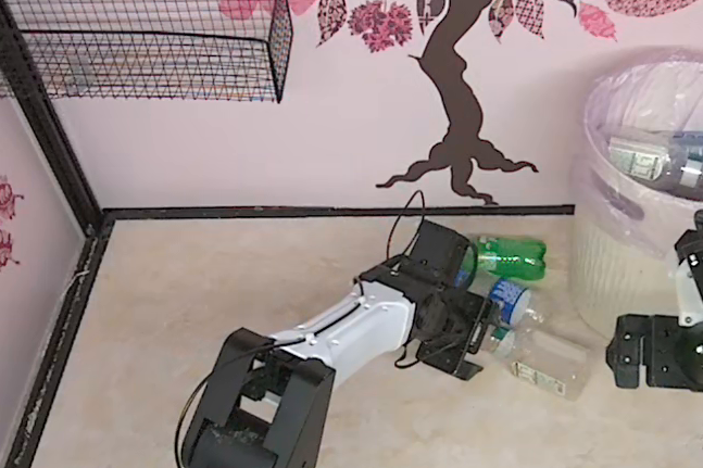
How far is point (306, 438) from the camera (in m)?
0.620
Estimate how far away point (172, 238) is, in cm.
121.3
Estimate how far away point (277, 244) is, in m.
1.214
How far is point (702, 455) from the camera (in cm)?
97.1
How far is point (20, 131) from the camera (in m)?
1.081
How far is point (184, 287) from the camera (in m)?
1.148
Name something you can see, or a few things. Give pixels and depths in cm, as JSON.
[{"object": "black wire basket", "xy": [101, 9], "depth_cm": 95.1}]
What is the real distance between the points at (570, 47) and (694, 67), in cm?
17.2
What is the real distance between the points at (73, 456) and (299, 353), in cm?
50.6
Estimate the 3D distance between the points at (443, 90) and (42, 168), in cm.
59.3
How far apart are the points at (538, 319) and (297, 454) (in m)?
0.509
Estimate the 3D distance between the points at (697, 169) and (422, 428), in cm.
47.1
